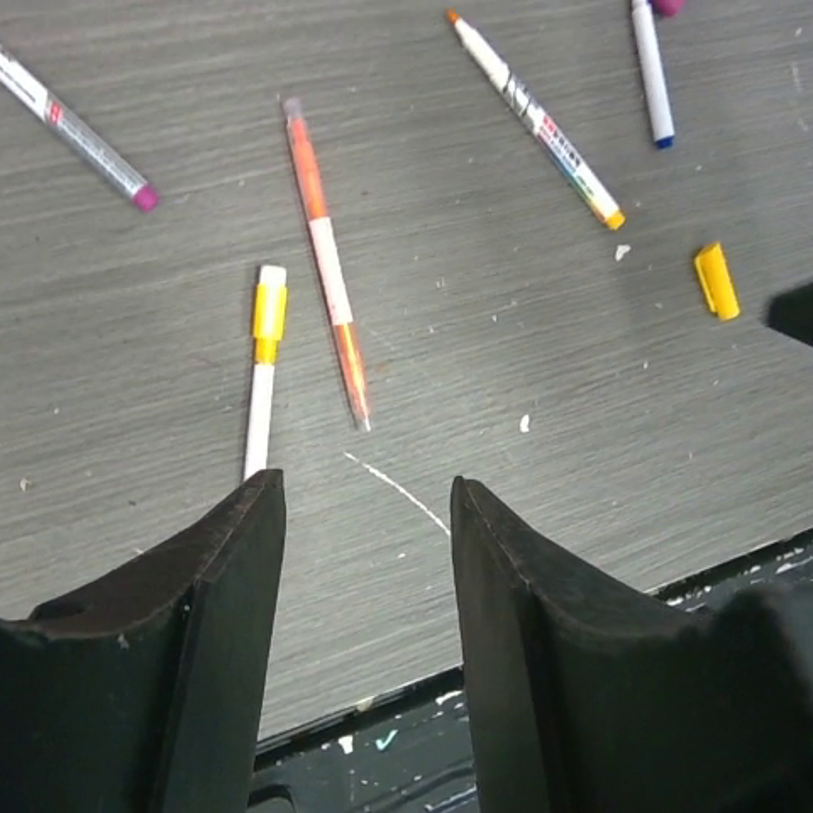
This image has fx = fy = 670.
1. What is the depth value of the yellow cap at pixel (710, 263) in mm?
359 millimeters
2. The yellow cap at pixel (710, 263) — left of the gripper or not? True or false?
false
